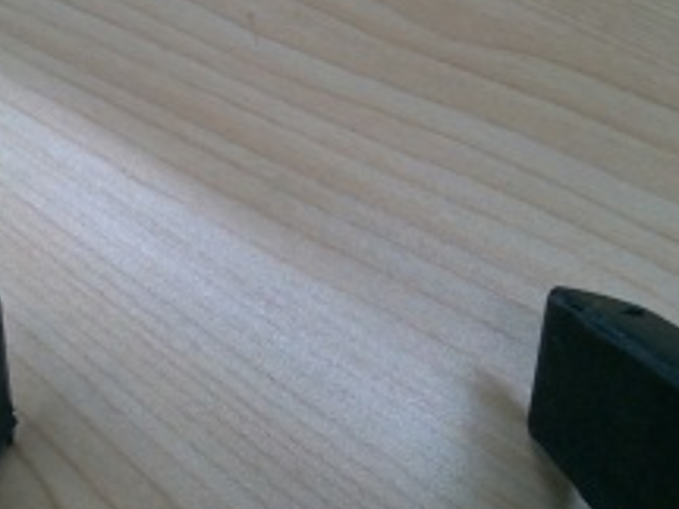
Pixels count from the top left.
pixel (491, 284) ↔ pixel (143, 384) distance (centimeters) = 6
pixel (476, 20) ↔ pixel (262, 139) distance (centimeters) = 6
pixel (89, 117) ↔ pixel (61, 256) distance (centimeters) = 3
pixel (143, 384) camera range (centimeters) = 10
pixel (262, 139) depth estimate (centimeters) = 13
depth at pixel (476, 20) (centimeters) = 15
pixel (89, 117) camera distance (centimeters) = 13
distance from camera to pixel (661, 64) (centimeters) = 15
